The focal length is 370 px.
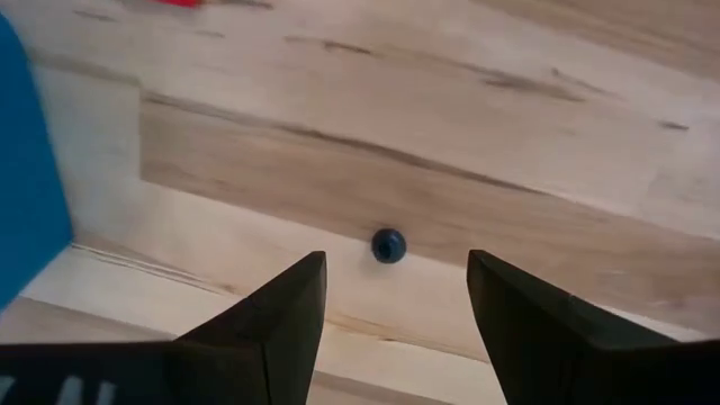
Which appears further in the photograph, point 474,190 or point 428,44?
point 474,190

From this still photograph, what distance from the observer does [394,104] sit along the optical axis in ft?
0.453

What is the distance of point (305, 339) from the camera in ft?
0.265

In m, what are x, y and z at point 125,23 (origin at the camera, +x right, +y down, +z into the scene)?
(-0.088, -0.066, 0.132)

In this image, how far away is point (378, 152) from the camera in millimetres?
147

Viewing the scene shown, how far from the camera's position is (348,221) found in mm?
161

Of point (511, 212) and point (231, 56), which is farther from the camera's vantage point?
point (511, 212)

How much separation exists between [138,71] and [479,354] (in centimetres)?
20.4

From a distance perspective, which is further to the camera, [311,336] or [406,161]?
[406,161]

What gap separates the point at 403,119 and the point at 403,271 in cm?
7.1

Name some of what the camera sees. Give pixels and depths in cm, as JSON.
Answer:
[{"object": "small blue berry", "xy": [388, 244], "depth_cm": 15.6}]

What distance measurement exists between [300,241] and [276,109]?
5.9 centimetres

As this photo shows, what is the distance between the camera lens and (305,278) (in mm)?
84

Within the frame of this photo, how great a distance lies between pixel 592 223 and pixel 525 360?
4.12 inches

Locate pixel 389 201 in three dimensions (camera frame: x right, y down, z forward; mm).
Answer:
(10, 0, 156)

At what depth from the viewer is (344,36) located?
0.129 m

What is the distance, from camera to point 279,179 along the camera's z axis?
0.154 m

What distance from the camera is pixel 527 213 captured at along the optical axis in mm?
154
